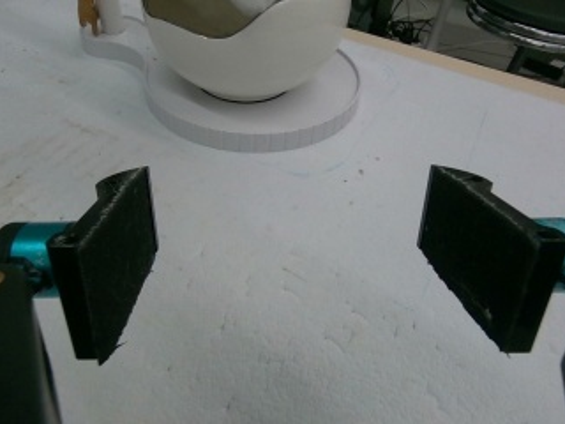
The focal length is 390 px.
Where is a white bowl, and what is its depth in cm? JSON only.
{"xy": [251, 66], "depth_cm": 22.4}
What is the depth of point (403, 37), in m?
1.804
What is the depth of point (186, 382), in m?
0.155
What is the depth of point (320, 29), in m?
0.220
